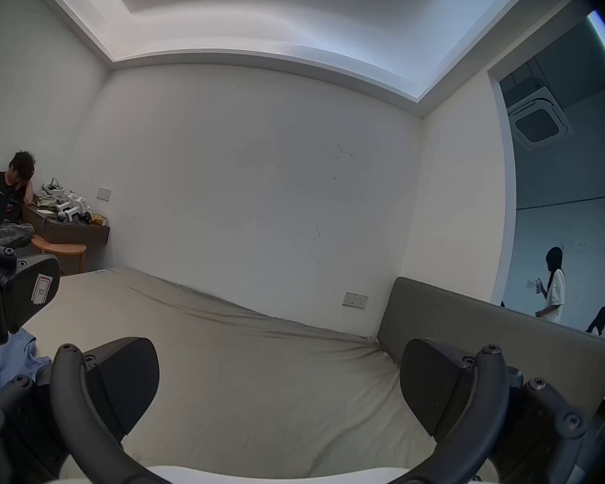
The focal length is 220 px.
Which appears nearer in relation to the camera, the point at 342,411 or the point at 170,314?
the point at 342,411

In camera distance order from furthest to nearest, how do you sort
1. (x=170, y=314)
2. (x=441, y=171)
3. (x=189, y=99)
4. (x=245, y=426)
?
1. (x=189, y=99)
2. (x=441, y=171)
3. (x=170, y=314)
4. (x=245, y=426)

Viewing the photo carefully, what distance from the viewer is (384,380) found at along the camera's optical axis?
2.928 ft

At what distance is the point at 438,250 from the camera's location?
1.158 meters

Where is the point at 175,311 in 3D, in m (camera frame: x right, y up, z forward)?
(-0.672, -0.382, 0.991)

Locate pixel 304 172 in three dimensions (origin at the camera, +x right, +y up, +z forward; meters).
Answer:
(0.017, 0.480, 1.446)

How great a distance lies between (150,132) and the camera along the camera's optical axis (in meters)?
1.318

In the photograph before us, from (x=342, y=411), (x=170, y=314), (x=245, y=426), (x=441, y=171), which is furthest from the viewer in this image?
(x=441, y=171)

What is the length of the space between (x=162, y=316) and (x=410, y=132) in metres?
2.159

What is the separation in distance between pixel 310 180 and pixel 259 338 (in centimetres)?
105.0

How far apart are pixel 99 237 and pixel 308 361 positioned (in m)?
1.748

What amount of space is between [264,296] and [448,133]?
1.729m

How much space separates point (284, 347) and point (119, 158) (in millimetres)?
1923

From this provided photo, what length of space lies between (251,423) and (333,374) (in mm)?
504

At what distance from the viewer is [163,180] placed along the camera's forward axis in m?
1.343

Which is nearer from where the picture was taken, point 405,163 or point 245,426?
point 245,426

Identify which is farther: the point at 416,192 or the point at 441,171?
the point at 416,192

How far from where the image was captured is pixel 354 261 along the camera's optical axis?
1.483m

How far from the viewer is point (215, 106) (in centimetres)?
137.3

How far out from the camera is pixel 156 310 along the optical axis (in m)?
0.915

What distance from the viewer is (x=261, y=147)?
1.415m

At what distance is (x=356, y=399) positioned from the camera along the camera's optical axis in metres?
0.716

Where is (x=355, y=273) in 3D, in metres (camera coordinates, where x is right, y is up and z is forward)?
(0.369, -0.223, 1.484)
